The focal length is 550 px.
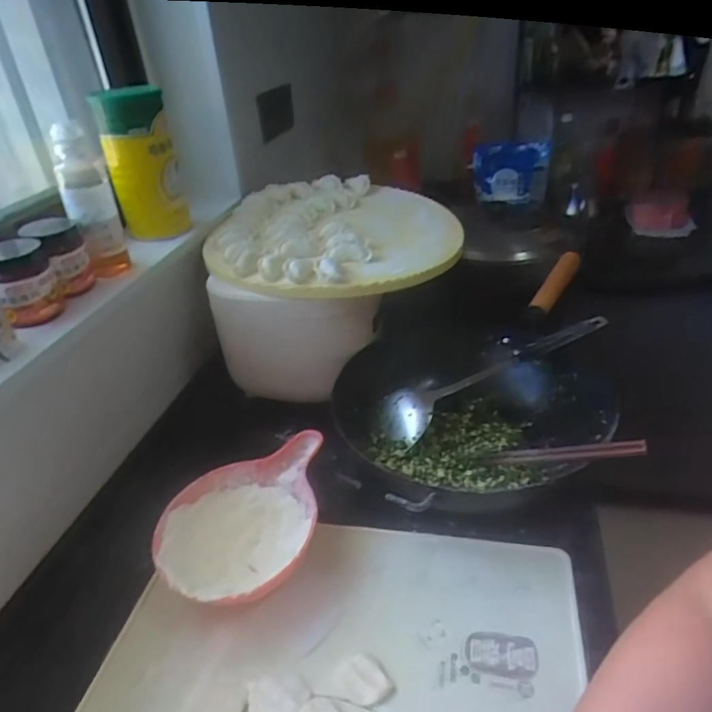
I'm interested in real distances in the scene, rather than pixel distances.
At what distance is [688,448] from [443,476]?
0.902 metres

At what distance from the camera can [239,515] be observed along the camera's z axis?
2.067 feet

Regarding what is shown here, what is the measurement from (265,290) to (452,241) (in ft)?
1.001

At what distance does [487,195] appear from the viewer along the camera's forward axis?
148.4 centimetres

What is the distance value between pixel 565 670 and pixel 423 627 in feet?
0.426

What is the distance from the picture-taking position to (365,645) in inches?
20.12

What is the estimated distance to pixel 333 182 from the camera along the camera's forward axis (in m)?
1.056

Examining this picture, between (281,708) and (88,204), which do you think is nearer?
(281,708)

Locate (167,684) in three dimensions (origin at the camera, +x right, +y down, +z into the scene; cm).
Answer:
(-17.3, 30.1, 50.1)

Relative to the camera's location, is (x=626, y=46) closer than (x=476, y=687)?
No

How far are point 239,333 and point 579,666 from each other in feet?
1.867

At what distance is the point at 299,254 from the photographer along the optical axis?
30.74 inches

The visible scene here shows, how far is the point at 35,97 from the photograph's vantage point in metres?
0.944

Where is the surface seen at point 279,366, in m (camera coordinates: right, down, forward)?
(-0.117, 0.016, 0.837)

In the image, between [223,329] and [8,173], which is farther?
[8,173]

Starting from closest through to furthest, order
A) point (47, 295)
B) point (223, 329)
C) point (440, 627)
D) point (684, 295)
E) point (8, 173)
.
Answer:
point (440, 627)
point (47, 295)
point (223, 329)
point (8, 173)
point (684, 295)

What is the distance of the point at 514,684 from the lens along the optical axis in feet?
1.572

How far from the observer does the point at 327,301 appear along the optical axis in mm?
710

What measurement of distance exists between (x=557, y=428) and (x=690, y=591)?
420 mm

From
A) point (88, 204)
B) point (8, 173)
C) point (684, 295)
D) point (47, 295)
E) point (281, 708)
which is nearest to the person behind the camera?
point (281, 708)

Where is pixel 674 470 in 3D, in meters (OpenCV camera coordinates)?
(0.744, 0.266, 1.275)

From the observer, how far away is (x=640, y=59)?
126.9 centimetres

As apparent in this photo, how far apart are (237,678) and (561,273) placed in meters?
0.691
